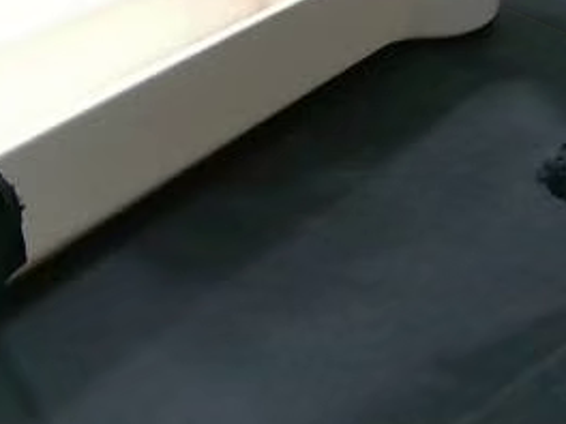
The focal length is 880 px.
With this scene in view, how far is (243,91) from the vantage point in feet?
0.822

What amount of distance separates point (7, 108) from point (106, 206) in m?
0.045

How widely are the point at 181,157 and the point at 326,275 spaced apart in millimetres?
54

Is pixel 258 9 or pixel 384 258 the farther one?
pixel 258 9

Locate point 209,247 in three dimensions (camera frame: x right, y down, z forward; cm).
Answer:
(-2.0, 0.9, 23.1)

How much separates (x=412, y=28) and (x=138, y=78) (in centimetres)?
13.1

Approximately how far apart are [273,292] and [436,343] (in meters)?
0.041

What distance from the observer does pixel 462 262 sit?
226 millimetres

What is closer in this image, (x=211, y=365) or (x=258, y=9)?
(x=211, y=365)

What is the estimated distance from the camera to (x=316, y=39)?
0.268 m

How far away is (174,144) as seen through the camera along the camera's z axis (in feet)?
0.782

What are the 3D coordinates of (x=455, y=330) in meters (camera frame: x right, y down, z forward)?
(0.039, 0.027, 0.208)

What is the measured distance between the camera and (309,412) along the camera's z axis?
19.1 centimetres

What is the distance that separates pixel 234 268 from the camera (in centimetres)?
22.5

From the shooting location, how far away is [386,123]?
276 mm

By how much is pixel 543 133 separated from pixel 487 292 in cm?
7.4

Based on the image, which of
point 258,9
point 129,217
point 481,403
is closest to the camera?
point 481,403

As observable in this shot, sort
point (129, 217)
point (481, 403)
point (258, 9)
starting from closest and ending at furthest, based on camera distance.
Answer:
point (481, 403) → point (129, 217) → point (258, 9)

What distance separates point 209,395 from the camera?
0.640 ft

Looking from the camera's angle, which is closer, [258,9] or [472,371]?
[472,371]

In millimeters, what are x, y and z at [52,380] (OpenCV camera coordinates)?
(-52, 38, 198)

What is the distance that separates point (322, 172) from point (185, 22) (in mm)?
76

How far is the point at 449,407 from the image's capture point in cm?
19.2
